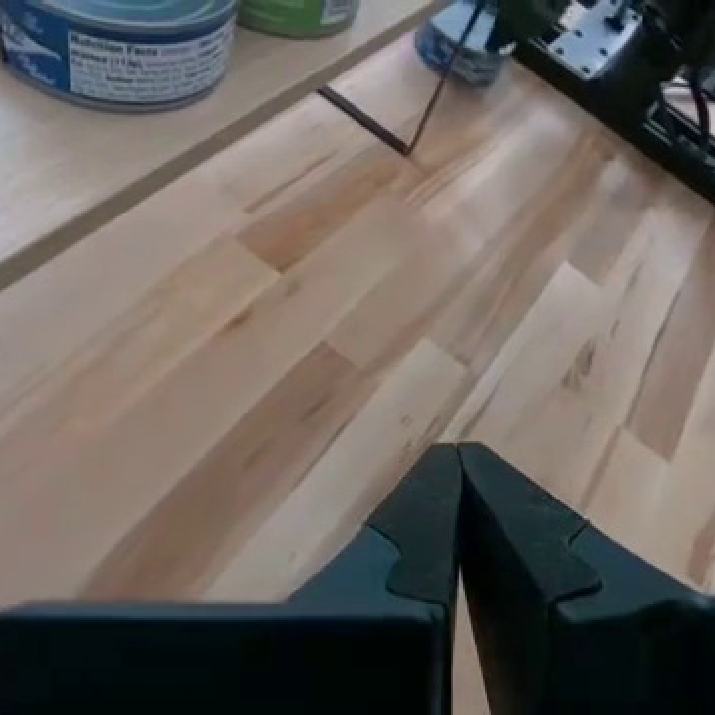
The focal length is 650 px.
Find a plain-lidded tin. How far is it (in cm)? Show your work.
Location: (128, 56)
Edge pixels: (0, 55), (227, 55)
Size in pixels = 227 - 0 = 227 px
Physical size ≈ 7.0 cm
Distance = focal length × physical size / size in pixels = 650 × 7.0 / 227 = 20.0 cm
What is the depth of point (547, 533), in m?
0.07
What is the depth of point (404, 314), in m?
0.41
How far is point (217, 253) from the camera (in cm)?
37.9
